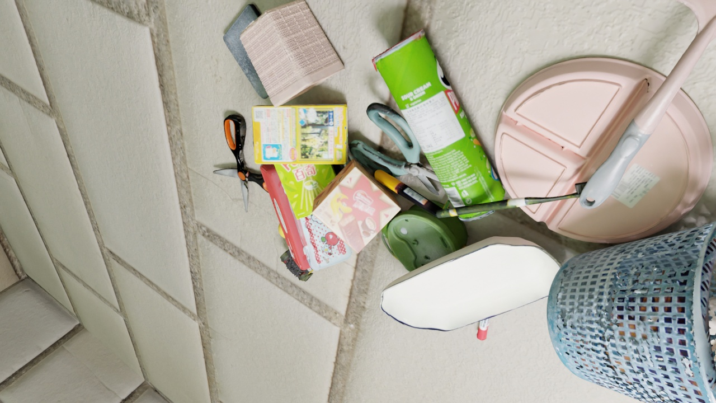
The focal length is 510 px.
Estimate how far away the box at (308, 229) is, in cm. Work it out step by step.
Opposite edges: (260, 167), (346, 260)
Actual size parallel to the image plane: about 22.2 cm
Apparent size = sqrt((346 - 260)^2 + (260 - 167)^2) = 127 px
Depth = focal length * actual size / apparent size = 510 * 22.2 / 127 = 89.1 cm
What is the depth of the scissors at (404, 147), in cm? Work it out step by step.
Opposite edges: (350, 149), (440, 193)
Actual size parallel to the image plane: about 13.9 cm
Apparent size = sqrt((440 - 350)^2 + (193 - 149)^2) = 100 px
Depth = focal length * actual size / apparent size = 510 * 13.9 / 100 = 70.9 cm
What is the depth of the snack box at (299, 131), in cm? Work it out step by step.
Opposite edges: (252, 133), (347, 133)
Actual size parallel to the image plane: about 14.1 cm
Apparent size = 347 - 252 = 95 px
Depth = focal length * actual size / apparent size = 510 * 14.1 / 95 = 75.7 cm
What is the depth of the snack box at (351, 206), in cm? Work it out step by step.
Opposite edges: (329, 183), (381, 230)
Actual size parallel to the image plane: about 10.4 cm
Apparent size = sqrt((381 - 329)^2 + (230 - 183)^2) = 70 px
Depth = focal length * actual size / apparent size = 510 * 10.4 / 70 = 75.8 cm
